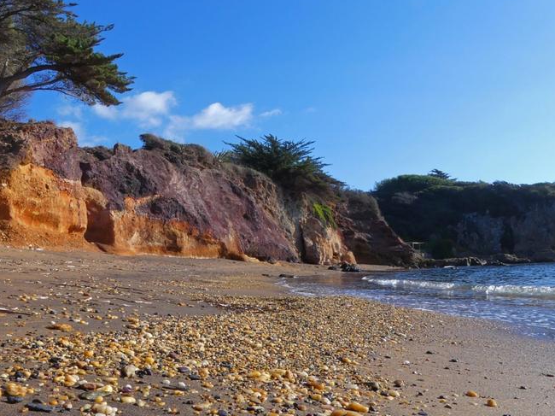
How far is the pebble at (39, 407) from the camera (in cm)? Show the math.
Opposite edges: (26, 404), (53, 409)
Physical size ≈ 12.8 cm
Size in pixels = √((53 - 26)² + (409 - 404)²) = 27 px
Focal length ≈ 500 px
Distance = focal length · physical size / size in pixels = 500 · 12.8 / 27 = 237.0 cm
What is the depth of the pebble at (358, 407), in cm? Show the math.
Opposite edges: (345, 406), (368, 411)
Physical size ≈ 14.3 cm
Size in pixels = √((368 - 345)² + (411 - 406)²) = 24 px
Distance = focal length · physical size / size in pixels = 500 · 14.3 / 24 = 297.9 cm
